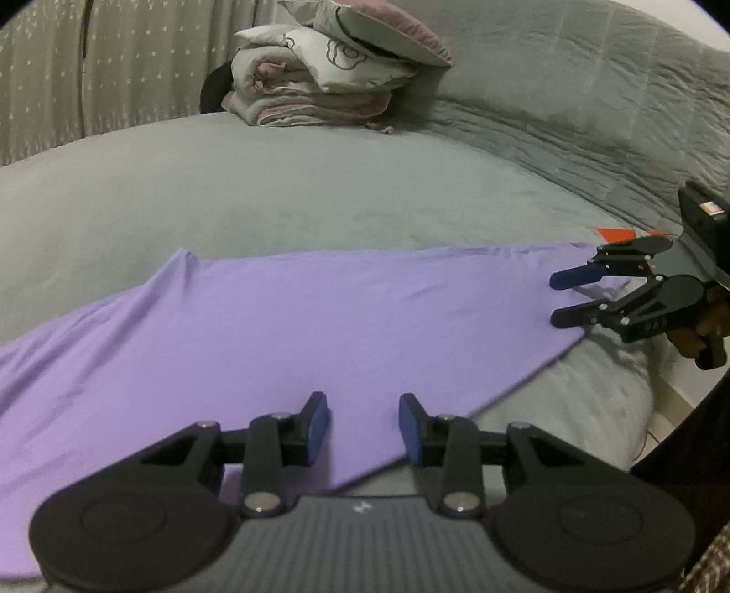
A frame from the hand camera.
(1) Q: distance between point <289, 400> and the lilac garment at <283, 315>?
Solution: Straight line: 6.5 centimetres.
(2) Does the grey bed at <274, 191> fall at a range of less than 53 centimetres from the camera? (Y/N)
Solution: Y
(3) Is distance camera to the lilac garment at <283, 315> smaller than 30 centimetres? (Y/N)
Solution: Y
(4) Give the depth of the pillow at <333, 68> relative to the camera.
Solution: Estimated at 77.2 centimetres.
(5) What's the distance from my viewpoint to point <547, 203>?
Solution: It's roughly 54.8 centimetres from the lens.
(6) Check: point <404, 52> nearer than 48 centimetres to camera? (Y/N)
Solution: N
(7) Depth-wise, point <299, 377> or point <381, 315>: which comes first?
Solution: Point <299, 377> is nearer.
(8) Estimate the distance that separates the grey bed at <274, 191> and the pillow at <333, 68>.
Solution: About 68.7 centimetres apart.
